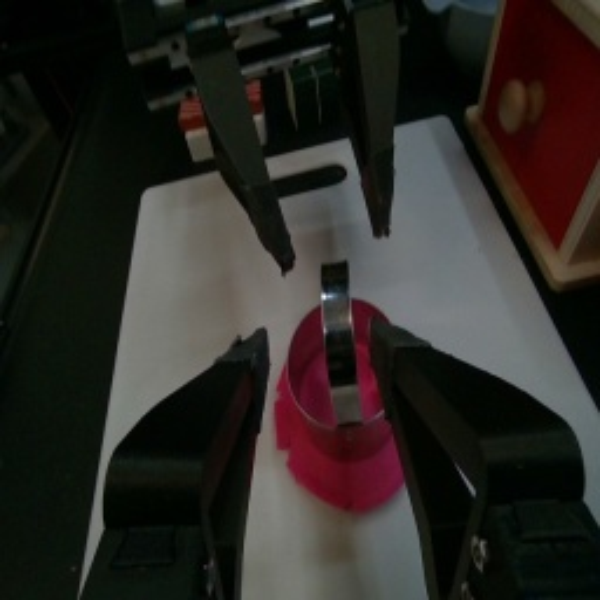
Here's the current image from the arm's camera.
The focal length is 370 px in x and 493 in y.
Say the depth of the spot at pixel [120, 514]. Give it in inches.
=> 2.8 inches
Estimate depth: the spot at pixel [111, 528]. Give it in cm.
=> 7.1 centimetres
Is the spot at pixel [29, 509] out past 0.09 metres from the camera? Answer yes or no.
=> yes
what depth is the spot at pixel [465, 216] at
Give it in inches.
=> 10.7 inches
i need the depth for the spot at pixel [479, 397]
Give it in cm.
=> 8.4 centimetres
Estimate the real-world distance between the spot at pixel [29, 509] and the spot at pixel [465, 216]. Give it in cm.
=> 32.1 centimetres
